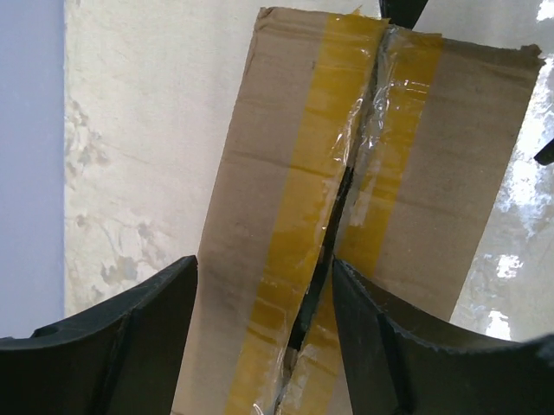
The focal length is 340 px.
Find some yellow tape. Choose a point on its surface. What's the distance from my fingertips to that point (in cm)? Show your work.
Where the fingertips would meet: at (263, 266), depth ≈ 14.8 cm
Yellow tape: at (352, 36), depth ≈ 13.4 cm
Forward = object depth - fingertip depth = 13.4 - 14.8 = -1.4 cm
Right of the fingertips ≈ 3.6 cm
Down from the fingertips ≈ -9.4 cm
Total distance = √(forward² + right² + down²) = √((-1.4)² + 3.6² + (-9.4)²) = 10.2 cm
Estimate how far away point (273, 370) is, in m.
0.15
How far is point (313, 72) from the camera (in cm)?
13.9
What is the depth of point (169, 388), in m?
0.11
